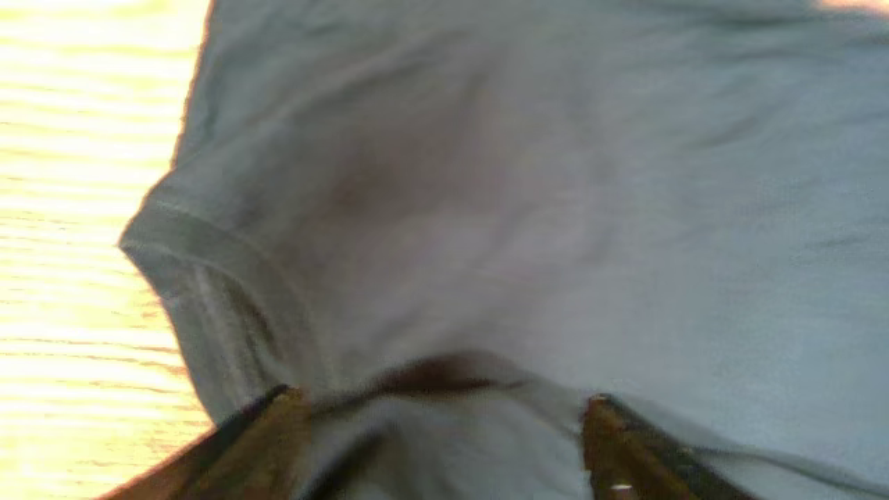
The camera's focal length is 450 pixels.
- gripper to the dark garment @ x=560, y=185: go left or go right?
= right
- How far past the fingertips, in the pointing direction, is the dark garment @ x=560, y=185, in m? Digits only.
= 0.090
